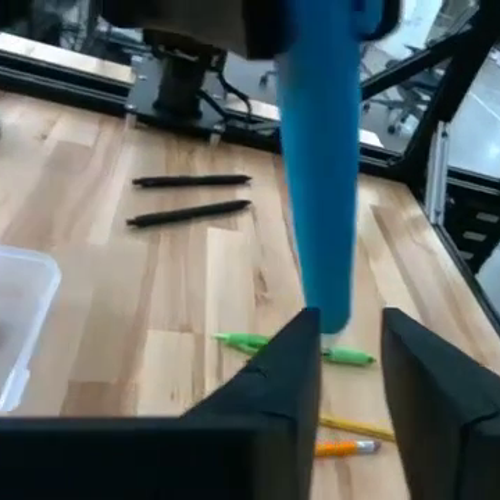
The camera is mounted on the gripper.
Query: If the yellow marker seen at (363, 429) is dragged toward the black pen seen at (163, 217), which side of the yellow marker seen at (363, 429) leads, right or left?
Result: Left.
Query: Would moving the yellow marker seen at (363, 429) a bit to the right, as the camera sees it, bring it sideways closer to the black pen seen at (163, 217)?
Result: No.
